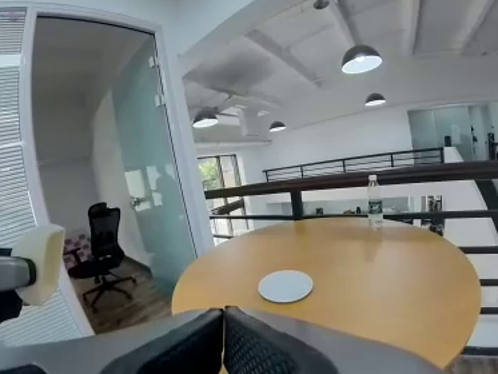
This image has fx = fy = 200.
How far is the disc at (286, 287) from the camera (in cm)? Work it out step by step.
Real size ~ 15.5 cm
Edge pixels: (258, 287), (313, 287)
Apparent size = 313 - 258 = 55 px
Depth = focal length * real size / apparent size = 200 * 15.5 / 55 = 56.4 cm
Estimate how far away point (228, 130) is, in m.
5.694
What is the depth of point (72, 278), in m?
1.886
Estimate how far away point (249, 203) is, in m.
6.240
